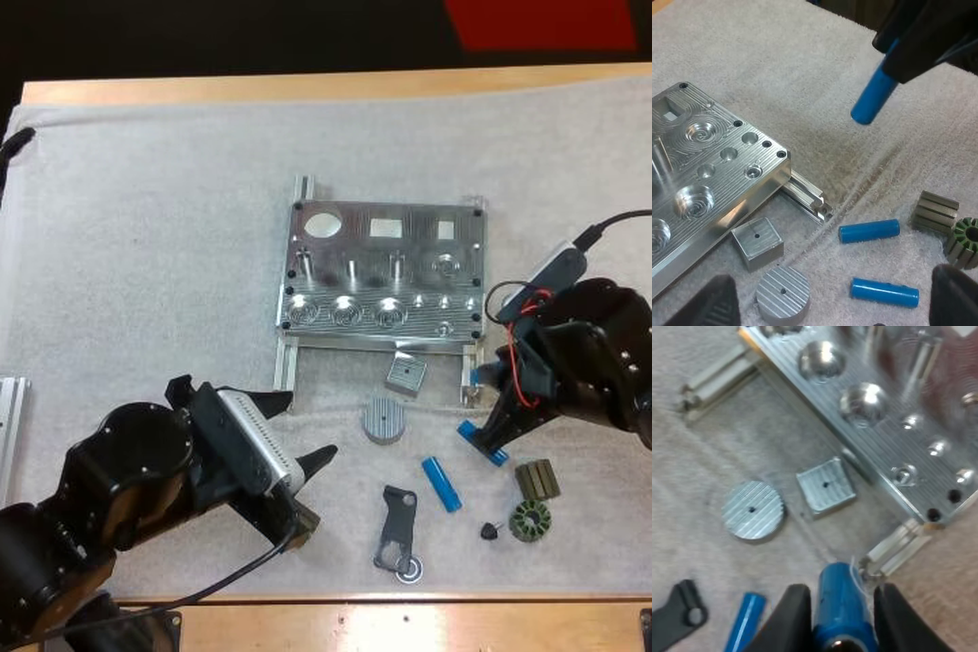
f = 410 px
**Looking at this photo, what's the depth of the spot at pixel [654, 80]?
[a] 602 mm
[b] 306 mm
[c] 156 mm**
[a] 602 mm

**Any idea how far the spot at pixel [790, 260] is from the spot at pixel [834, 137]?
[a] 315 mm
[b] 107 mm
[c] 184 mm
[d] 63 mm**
[c] 184 mm

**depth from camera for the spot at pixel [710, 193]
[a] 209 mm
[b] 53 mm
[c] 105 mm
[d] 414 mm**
[d] 414 mm

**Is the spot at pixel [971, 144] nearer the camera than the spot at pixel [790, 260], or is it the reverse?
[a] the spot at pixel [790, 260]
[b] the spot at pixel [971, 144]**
[a] the spot at pixel [790, 260]

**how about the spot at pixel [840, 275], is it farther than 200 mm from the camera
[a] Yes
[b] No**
[a] Yes

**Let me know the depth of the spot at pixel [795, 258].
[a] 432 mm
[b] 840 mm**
[a] 432 mm

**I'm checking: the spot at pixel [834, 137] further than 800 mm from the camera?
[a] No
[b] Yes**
[a] No

